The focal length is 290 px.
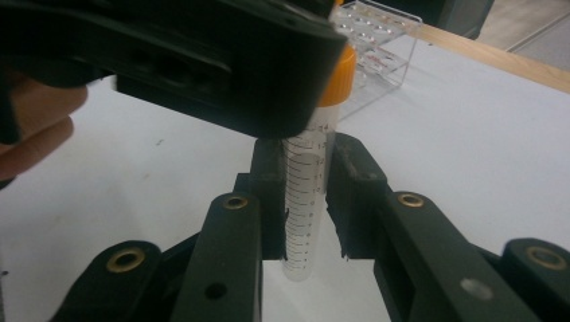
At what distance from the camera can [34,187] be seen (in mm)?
235

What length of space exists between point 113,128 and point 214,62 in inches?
11.13

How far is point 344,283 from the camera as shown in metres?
0.179

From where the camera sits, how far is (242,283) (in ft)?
0.166

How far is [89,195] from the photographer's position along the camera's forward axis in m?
0.229

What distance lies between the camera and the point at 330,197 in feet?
0.311

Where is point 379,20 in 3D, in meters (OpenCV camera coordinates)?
(0.092, -0.136, 0.281)

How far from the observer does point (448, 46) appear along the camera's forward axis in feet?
1.412

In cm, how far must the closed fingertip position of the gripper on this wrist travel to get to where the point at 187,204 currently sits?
13.9

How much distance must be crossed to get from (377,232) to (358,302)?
0.113 meters

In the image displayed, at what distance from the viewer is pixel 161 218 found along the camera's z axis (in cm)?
21.3

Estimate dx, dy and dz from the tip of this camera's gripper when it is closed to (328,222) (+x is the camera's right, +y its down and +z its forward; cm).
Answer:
(2.3, 3.8, 9.8)

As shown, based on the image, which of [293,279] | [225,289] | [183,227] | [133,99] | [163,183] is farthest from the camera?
[133,99]

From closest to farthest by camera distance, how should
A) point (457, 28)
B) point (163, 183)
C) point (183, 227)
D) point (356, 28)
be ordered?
1. point (183, 227)
2. point (163, 183)
3. point (356, 28)
4. point (457, 28)

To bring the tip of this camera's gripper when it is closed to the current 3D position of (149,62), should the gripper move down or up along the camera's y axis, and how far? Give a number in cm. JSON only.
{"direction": "up", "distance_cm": 2.4}

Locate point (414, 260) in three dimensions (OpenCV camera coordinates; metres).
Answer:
(0.026, 0.020, 0.058)

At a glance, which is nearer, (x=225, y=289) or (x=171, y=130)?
(x=225, y=289)

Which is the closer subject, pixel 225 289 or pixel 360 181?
pixel 225 289

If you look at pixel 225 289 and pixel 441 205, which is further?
pixel 441 205

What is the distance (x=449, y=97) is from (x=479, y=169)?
0.104 metres

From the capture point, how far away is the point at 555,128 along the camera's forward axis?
0.894 ft

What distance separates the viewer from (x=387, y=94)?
315 millimetres

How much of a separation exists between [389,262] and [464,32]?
1.947 m

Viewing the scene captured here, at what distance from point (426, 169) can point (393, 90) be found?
0.116m

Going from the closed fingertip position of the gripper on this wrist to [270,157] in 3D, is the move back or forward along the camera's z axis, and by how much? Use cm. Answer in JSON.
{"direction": "back", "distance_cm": 3.2}

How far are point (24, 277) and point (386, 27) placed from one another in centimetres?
33.9

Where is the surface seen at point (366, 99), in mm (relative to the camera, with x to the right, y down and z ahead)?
(85, -63, 303)
